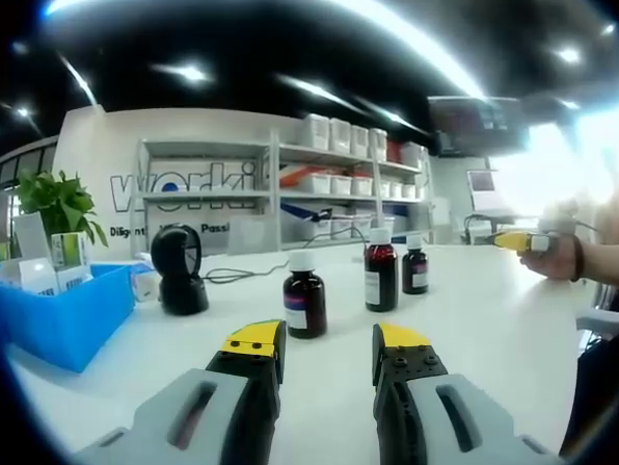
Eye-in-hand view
Can you tell how far the surface at column 211, row 172 is from the camera? Measure in feet. Answer: 7 feet
how far apart the surface at column 165, row 111 and the surface at column 244, row 131
Measure in feet. Answer: 4 feet
What depth does the camera see the surface at column 416, row 283 at? Measure in feet. Answer: 1 foot
what's the gap in depth from the surface at column 383, row 239 to the surface at column 244, row 131
Measure in feet. Answer: 7 feet
